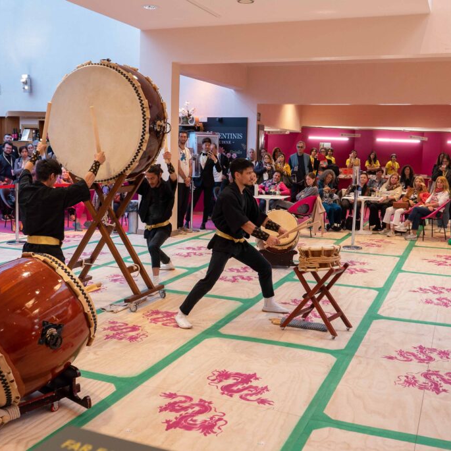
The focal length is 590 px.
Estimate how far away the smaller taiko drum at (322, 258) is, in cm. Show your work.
Opposite edges: (298, 259), (340, 257)
Physical size ≈ 33.5 cm
Size in the image = √((340 − 298)² + (259 − 257)²) = 42 px
Depth = focal length × physical size ÷ size in the image = 590 × 33.5 ÷ 42 = 470.6 cm
